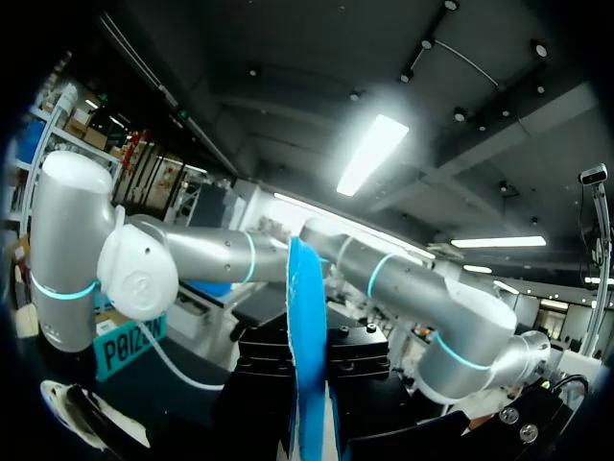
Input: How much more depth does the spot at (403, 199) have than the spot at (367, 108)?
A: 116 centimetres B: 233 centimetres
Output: B: 233 centimetres
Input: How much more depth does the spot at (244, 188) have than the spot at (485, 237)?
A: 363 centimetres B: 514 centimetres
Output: A: 363 centimetres
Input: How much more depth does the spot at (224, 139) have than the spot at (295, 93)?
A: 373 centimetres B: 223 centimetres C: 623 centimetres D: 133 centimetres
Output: D: 133 centimetres
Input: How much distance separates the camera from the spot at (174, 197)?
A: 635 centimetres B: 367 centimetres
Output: B: 367 centimetres
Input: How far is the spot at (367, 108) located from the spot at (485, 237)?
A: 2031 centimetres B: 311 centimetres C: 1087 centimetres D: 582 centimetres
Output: B: 311 centimetres
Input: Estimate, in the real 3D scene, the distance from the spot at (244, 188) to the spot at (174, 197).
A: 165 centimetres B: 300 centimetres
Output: B: 300 centimetres
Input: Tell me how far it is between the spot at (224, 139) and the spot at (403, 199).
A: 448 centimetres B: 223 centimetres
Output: A: 448 centimetres
